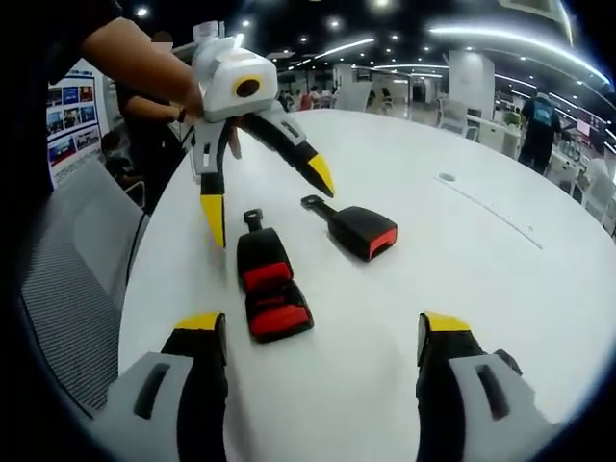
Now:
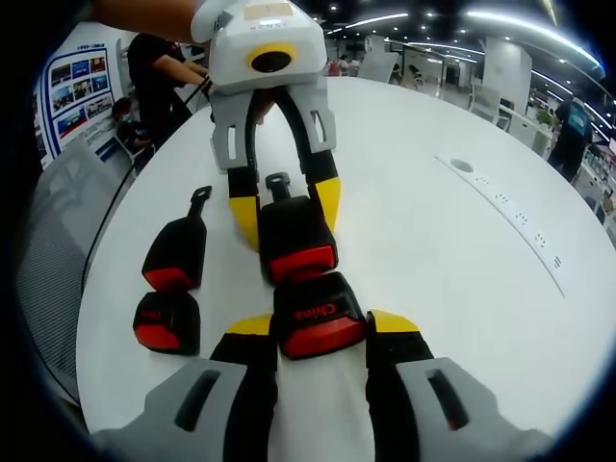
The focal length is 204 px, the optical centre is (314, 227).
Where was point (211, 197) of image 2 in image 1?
[263, 216]
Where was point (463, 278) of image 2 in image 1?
[467, 243]
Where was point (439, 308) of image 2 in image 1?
[459, 260]
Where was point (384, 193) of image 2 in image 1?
[400, 202]
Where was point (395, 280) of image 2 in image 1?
[428, 249]
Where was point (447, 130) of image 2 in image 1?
[427, 150]
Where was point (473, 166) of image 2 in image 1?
[455, 176]
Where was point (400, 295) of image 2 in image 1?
[434, 256]
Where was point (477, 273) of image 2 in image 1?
[475, 240]
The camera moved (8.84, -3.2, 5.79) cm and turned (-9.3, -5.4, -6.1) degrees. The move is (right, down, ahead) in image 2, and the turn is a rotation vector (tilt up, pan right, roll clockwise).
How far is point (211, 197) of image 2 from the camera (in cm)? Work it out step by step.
Match in image 1: (263, 216)
Lens distortion: too large to triangulate
Estimated depth ≈ 23.2 cm
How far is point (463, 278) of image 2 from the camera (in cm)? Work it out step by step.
Match in image 1: (467, 243)
Lens distortion: too large to triangulate
Estimated depth ≈ 13.0 cm
